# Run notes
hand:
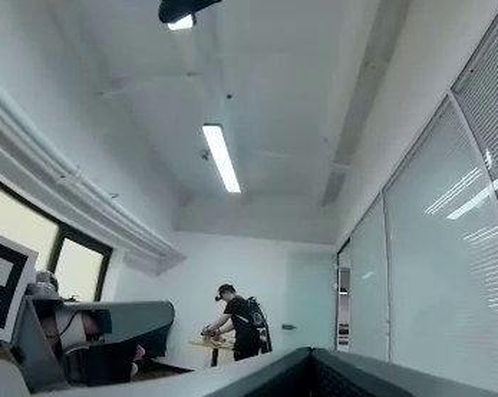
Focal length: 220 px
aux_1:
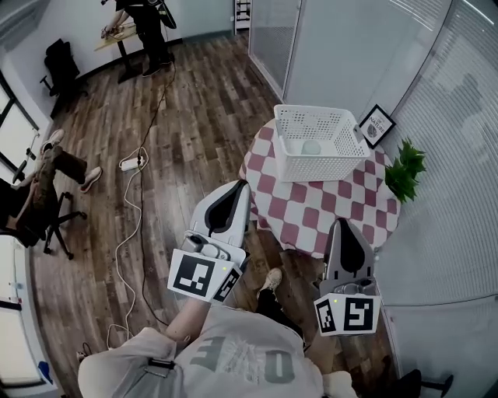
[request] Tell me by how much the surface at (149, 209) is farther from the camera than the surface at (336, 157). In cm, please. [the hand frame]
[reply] Roughly 55 cm.
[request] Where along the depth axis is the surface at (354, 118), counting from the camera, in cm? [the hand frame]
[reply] Roughly 251 cm.
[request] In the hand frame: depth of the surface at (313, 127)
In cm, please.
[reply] Roughly 278 cm.
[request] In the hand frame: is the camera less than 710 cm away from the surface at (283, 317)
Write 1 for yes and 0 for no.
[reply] 1
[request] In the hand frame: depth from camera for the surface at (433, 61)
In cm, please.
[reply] Roughly 105 cm.
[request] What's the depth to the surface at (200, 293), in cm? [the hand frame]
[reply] Roughly 365 cm.
